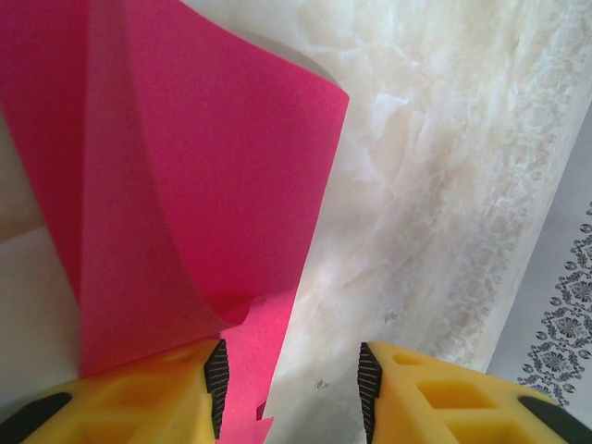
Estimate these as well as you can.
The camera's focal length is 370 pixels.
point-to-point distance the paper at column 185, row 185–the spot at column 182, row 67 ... 2.2 cm.
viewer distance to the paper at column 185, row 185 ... 7.2 cm.
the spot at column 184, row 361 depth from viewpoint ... 7.8 cm.
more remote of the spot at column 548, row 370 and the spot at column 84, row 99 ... The spot at column 548, row 370.
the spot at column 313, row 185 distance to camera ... 10.1 cm.
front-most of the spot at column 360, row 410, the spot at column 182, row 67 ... The spot at column 182, row 67.
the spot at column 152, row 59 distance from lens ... 6.0 cm.
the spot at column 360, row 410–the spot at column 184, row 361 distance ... 14.3 cm.
